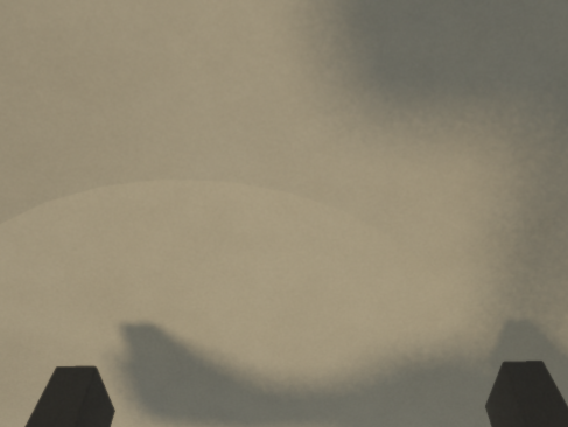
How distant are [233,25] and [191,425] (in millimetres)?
126

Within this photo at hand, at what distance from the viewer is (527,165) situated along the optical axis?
93mm

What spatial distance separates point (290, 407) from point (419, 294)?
0.057m

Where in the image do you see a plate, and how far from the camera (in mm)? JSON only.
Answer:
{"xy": [286, 223], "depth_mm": 112}

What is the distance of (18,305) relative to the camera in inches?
4.91

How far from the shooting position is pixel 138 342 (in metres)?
0.134

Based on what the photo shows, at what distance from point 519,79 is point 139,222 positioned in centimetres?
7.7

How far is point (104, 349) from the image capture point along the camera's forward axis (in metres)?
0.136

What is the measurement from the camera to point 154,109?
8.9 centimetres

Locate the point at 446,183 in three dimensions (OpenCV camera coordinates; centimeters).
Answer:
(3.1, -0.6, 10.0)

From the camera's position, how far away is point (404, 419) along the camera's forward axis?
0.528 ft

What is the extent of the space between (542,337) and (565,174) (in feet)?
0.180

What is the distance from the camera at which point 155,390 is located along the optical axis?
0.483 feet

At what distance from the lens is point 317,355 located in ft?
0.459

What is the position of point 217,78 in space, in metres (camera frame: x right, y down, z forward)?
(-0.011, -0.021, 0.084)
